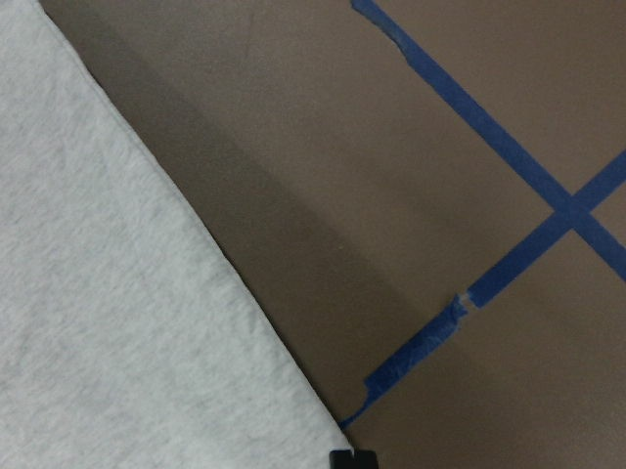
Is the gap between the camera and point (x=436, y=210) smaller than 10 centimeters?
no
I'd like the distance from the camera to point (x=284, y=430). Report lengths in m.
0.191 meters
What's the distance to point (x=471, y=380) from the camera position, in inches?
7.5 inches
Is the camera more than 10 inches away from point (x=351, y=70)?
no
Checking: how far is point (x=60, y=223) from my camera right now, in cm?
22.3 centimeters
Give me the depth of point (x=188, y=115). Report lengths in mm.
224 millimeters
